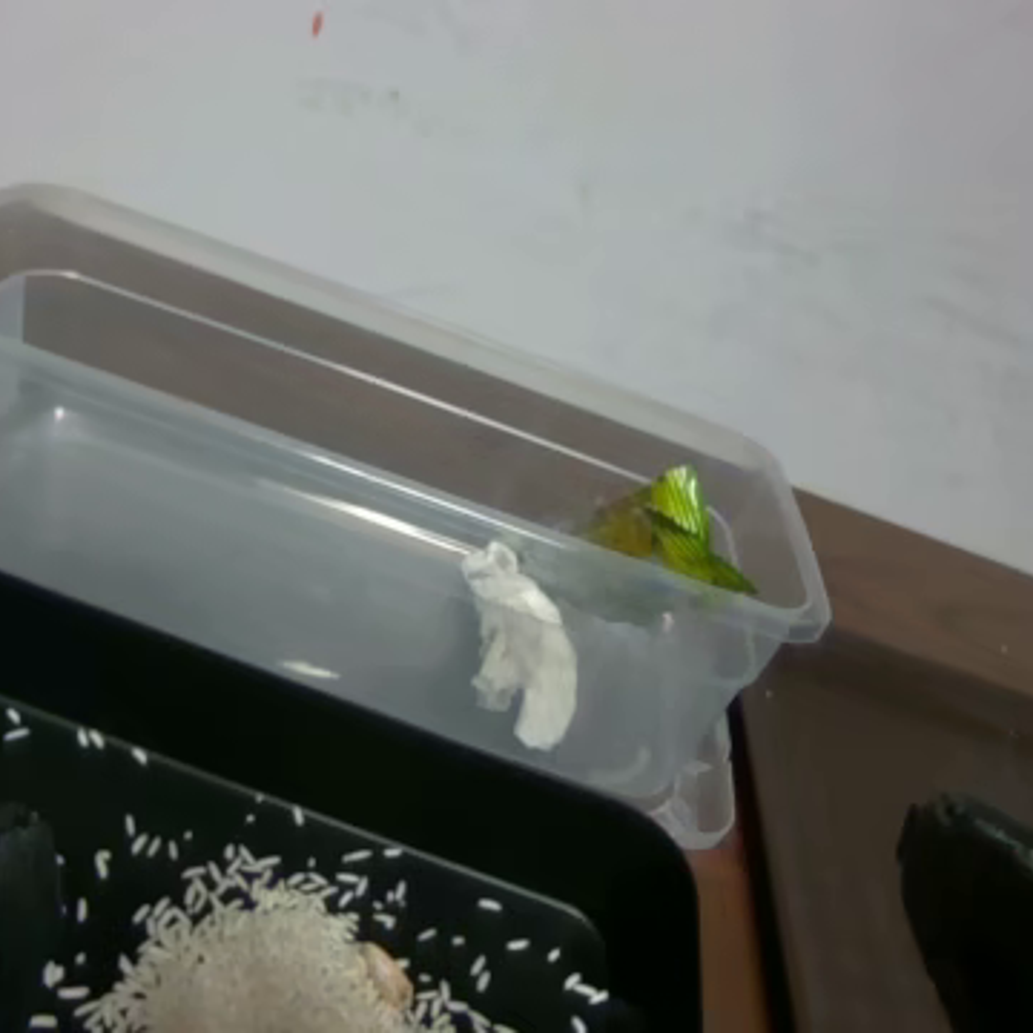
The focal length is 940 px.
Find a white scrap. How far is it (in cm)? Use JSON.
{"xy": [529, 655], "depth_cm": 29.7}
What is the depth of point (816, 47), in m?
0.49
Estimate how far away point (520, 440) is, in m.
0.39
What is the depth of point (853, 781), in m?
0.38
